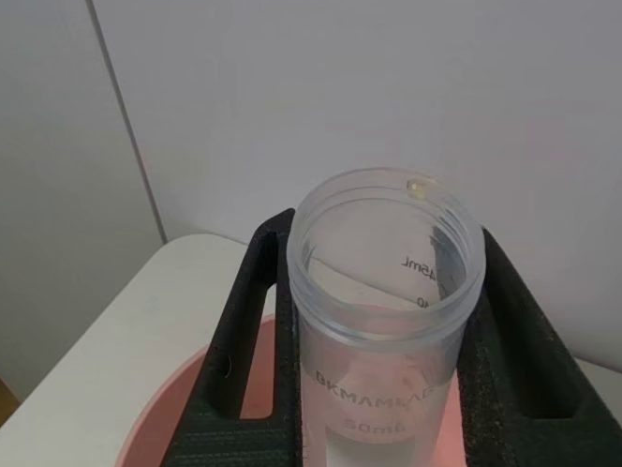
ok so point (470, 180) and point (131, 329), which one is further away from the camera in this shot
point (131, 329)
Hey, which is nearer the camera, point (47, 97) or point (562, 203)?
point (562, 203)
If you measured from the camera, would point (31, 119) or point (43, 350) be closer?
point (31, 119)
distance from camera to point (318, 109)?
27.0 cm
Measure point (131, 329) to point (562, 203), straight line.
23.4 cm
